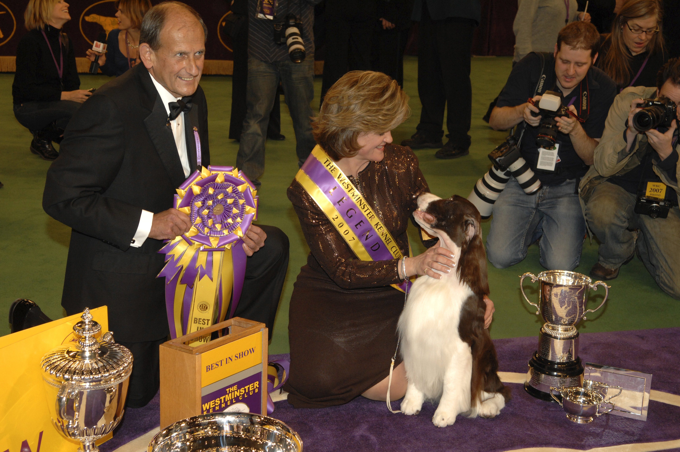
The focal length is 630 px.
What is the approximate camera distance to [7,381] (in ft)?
6.40

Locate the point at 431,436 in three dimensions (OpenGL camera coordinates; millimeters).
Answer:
(358, -821, -2461)

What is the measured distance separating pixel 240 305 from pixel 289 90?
277 cm

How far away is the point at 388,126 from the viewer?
2.60 m

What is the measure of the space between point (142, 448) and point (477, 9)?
557cm

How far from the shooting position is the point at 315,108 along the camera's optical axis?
897 centimetres

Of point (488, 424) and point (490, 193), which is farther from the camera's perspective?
point (490, 193)

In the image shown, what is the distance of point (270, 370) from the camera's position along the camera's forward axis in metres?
2.72

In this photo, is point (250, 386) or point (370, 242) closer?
point (250, 386)

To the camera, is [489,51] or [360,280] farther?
[489,51]

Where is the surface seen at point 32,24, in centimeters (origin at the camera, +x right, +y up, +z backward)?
(-284, 186, -582)

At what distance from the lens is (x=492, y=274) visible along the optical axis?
166 inches

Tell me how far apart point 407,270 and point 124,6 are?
14.2ft

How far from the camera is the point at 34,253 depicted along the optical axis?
4.16 meters

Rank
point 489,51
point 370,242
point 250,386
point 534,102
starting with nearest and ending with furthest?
point 250,386 → point 370,242 → point 534,102 → point 489,51

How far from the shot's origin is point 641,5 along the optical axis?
428 cm

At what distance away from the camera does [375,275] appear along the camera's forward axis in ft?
8.51

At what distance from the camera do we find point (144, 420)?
2.54m

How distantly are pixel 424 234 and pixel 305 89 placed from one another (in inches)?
110

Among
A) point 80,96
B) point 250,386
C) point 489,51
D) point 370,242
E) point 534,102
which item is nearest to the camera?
point 250,386

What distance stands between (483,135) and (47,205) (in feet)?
20.8

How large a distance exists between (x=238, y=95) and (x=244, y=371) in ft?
15.8

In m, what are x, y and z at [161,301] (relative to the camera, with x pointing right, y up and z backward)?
(-0.75, -0.32, -2.67)
